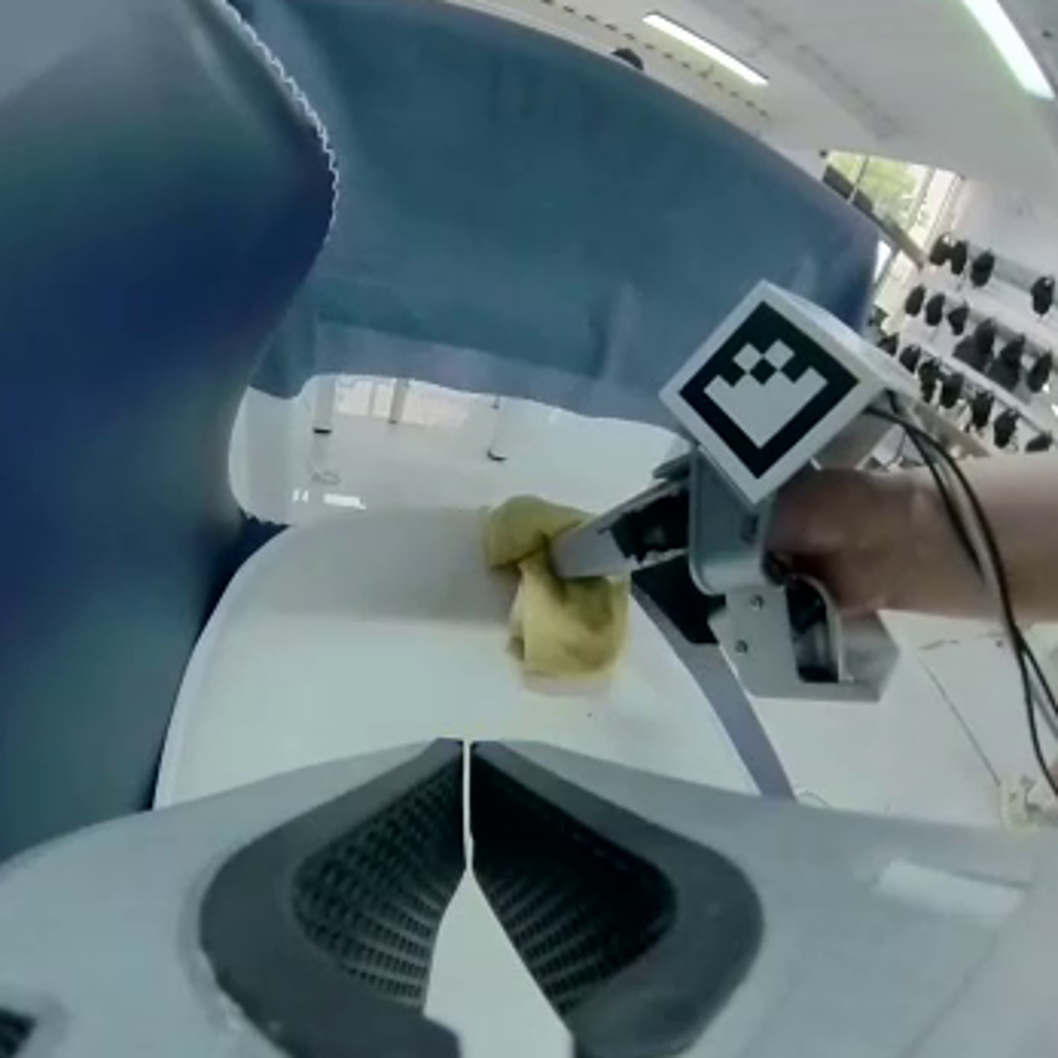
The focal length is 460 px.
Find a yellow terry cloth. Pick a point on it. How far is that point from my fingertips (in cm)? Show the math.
Where the fingertips would meet: pixel (496, 731), depth ≈ 11.0 cm
Yellow terry cloth: pixel (568, 626), depth ≈ 26.4 cm
Ahead = object depth - fingertip depth = 26.4 - 11.0 = 15.4 cm
Right of the fingertips ≈ 5.3 cm
Down from the fingertips ≈ 0.9 cm
Straight-line distance = sqrt(ahead^2 + right^2 + down^2) = sqrt(15.4^2 + 5.3^2 + 0.9^2) = 16.3 cm
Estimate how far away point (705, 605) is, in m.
0.212
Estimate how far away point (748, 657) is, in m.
0.174
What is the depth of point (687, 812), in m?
0.067
